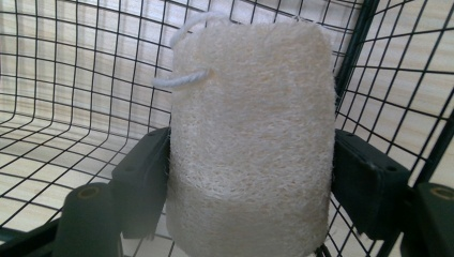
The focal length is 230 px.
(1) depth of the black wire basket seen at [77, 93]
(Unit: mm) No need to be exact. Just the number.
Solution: 155
